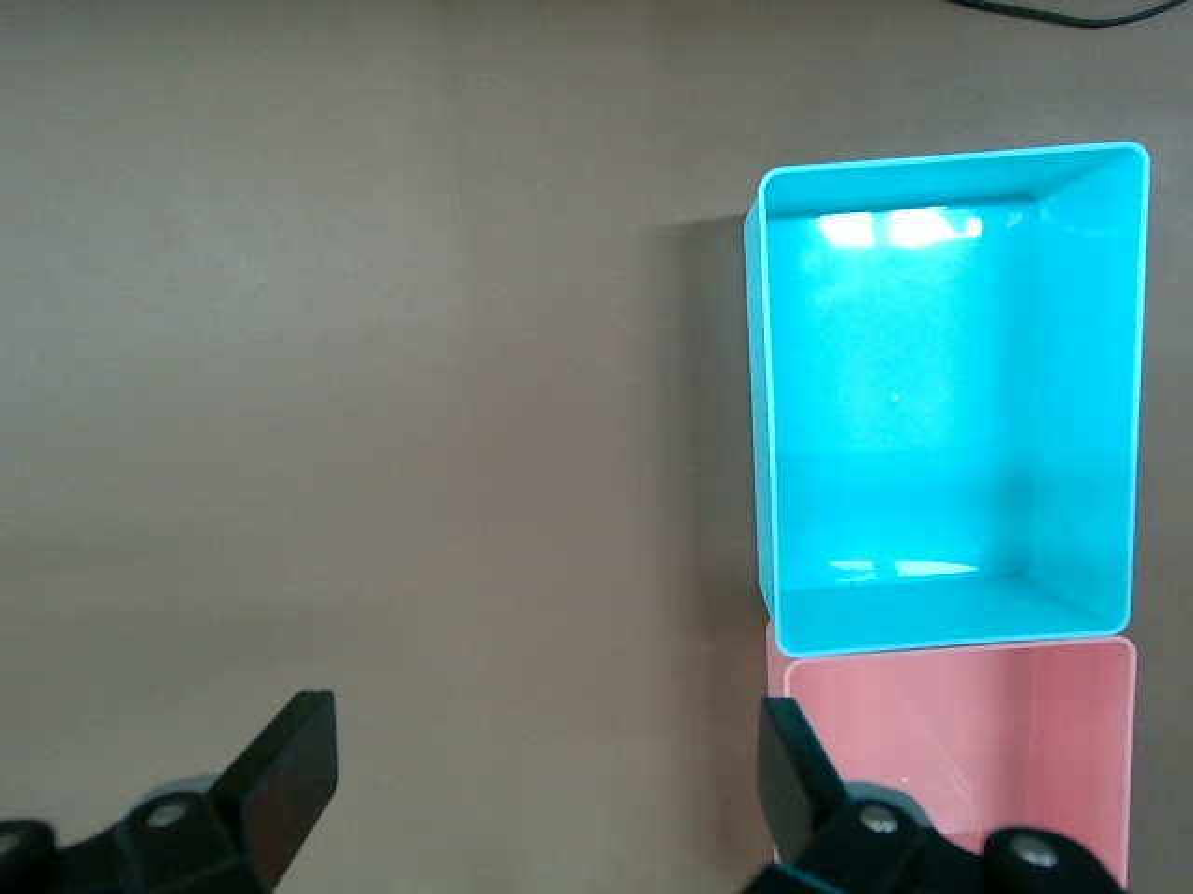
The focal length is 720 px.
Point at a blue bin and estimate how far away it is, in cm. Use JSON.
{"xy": [946, 302], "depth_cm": 55.2}
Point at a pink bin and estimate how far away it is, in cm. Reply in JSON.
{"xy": [996, 734], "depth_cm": 60.2}
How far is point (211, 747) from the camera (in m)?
0.612
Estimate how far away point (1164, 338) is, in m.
0.552
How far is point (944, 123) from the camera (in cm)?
52.9
